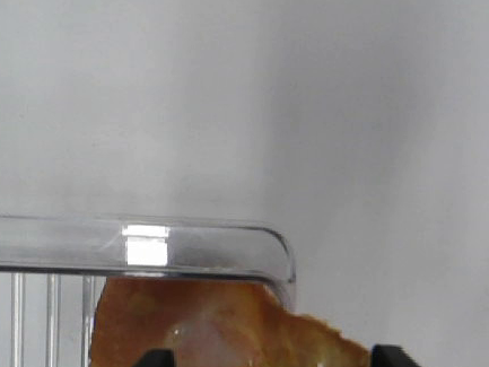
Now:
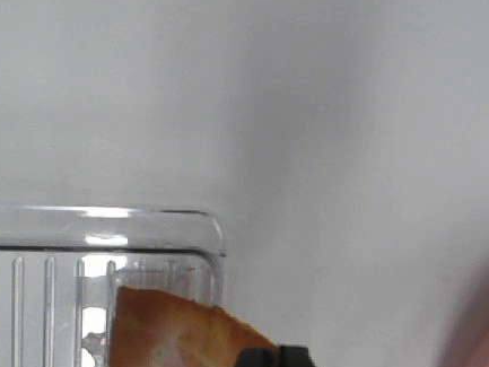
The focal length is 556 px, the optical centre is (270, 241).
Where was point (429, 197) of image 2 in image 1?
out of view
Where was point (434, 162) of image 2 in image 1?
out of view
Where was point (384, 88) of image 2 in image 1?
[484, 82]
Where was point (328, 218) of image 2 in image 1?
[410, 235]
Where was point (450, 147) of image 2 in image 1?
out of view
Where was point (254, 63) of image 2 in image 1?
[330, 52]
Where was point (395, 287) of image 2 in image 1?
[487, 318]
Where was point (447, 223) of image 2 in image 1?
out of view
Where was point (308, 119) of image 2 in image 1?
[392, 118]
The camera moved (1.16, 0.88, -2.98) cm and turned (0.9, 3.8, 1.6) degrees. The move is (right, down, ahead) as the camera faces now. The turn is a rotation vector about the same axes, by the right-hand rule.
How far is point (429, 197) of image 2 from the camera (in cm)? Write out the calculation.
Same point in image 1: out of view, so can't triangulate
Estimated depth ≈ 22.6 cm
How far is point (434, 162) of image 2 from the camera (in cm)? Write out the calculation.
Same point in image 1: out of view, so can't triangulate
Estimated depth ≈ 22.5 cm
